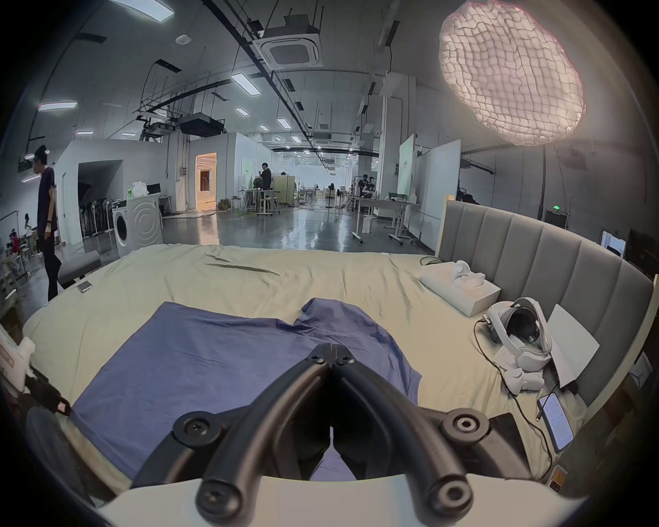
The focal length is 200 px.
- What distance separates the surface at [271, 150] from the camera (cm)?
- Roughly 641.8 cm.
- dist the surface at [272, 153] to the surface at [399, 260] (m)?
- Roughly 7.325 m.
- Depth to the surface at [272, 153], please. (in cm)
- Roughly 646.7 cm.
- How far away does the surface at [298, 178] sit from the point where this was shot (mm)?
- Roughly 6588 mm.
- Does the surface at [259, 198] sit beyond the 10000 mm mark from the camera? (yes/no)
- No.
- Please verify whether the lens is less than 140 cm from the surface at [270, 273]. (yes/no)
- Yes.
